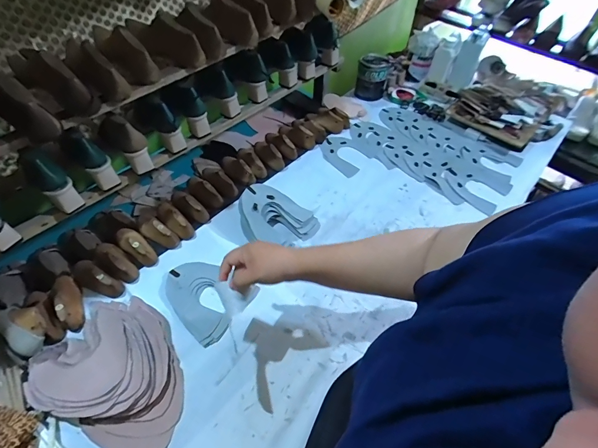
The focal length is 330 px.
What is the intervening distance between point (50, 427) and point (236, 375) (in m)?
0.32

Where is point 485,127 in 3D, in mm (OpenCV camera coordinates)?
(590, -304, 1033)

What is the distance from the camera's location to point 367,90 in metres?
1.17

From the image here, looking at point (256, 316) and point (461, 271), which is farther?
point (256, 316)

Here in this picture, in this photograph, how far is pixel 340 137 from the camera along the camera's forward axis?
3.444 ft

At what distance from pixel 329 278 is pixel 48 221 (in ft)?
2.08

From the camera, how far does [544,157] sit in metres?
1.04

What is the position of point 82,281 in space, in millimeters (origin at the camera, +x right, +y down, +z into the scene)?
(-480, 127, 725)

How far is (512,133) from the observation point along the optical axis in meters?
1.02

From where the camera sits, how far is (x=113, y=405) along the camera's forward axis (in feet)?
1.84

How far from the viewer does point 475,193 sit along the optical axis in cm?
92.5

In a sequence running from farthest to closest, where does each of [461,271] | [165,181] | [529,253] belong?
[165,181]
[461,271]
[529,253]

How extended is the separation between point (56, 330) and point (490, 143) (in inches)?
48.70

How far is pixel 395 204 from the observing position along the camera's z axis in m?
0.91

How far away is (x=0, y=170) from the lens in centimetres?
88.4

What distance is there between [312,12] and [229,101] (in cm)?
33.1

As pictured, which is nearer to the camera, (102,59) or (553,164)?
(102,59)

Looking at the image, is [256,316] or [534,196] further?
[534,196]

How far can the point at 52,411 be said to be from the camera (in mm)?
548

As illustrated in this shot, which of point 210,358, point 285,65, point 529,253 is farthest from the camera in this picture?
point 285,65

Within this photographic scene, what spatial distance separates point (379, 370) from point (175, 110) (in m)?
0.80

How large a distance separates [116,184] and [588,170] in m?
1.58

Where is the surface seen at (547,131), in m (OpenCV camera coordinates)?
(0.814, -0.303, 1.072)
